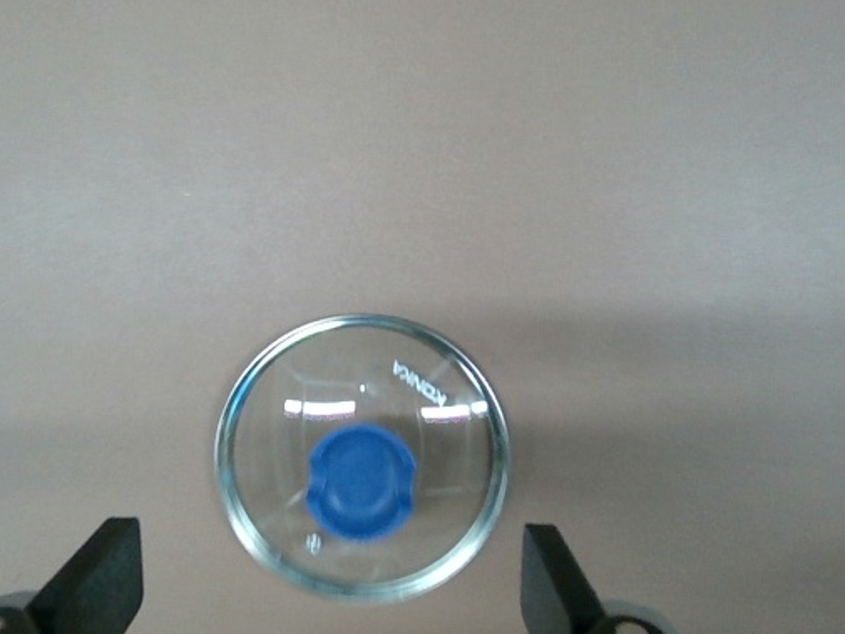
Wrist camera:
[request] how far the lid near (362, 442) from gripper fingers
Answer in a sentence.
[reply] That's about 16.7 cm.
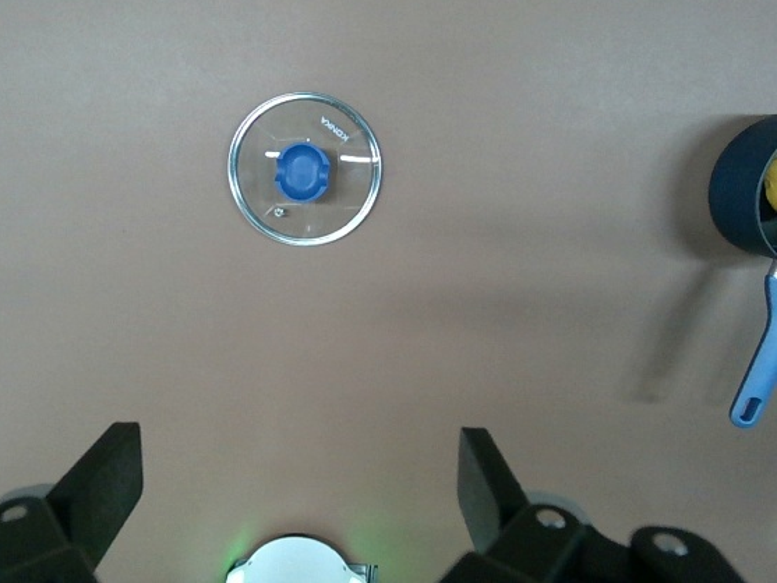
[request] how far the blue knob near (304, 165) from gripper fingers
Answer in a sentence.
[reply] That's about 42.4 cm.
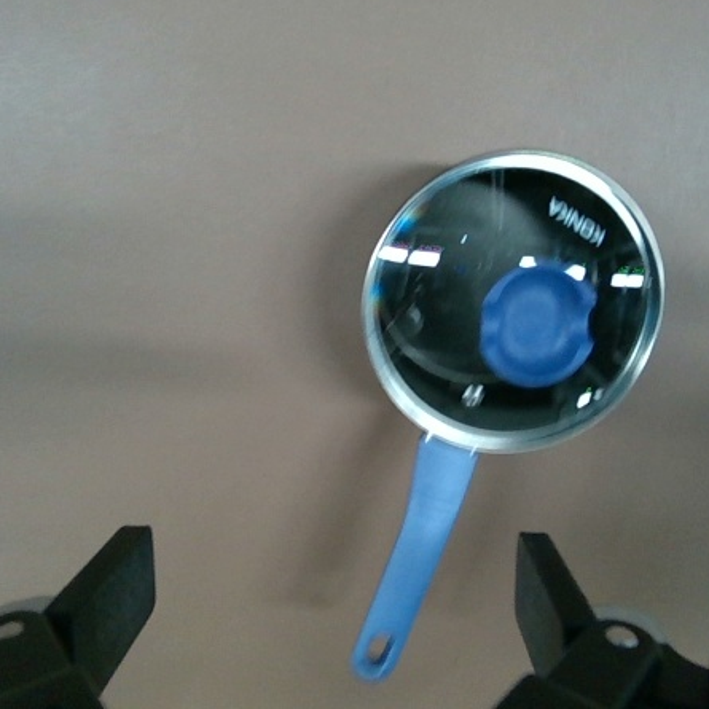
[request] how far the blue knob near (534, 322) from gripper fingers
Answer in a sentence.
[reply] That's about 17.8 cm.
